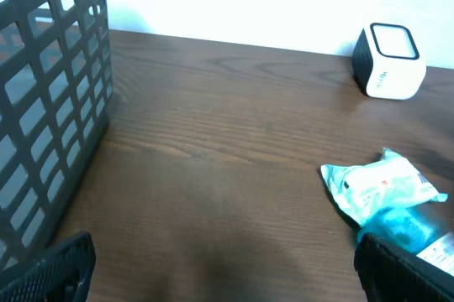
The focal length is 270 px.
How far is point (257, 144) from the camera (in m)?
0.341
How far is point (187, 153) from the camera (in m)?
0.318
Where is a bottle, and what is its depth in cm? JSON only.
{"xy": [399, 225], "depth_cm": 23.5}
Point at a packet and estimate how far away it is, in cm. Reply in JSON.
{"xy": [377, 185], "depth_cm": 27.4}
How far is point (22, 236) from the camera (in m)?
0.181
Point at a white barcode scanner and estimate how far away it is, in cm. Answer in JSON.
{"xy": [388, 63], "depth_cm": 41.7}
